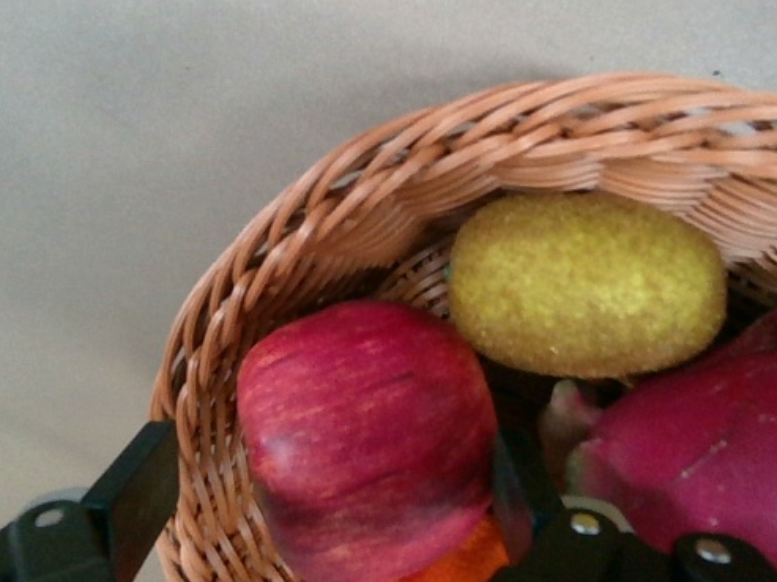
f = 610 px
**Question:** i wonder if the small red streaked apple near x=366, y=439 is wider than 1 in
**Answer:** yes

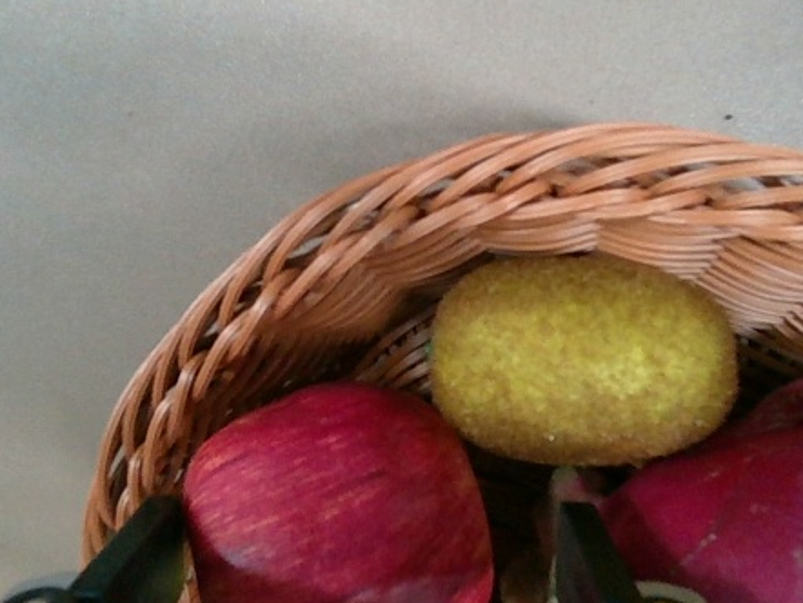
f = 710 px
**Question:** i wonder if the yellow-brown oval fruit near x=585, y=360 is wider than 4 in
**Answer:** no

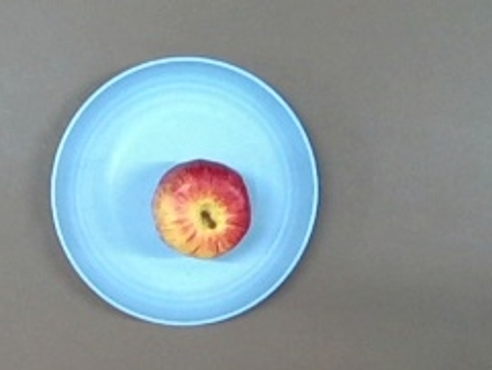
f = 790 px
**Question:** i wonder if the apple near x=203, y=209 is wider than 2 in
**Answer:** yes

